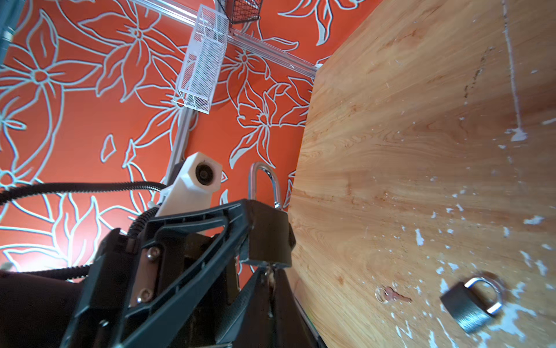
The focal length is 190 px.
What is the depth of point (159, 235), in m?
0.117
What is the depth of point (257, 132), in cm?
75.3
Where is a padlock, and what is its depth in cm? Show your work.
Position in the image: (472, 313)
Opposite edges: (453, 318), (497, 283)
Size in pixels = sqrt((497 - 453)^2 + (318 - 283)^2) = 56 px
Actual size: about 5.1 cm
Distance = focal length * actual size / size in pixels = 190 * 5.1 / 56 = 17.3 cm
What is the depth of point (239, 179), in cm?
72.9
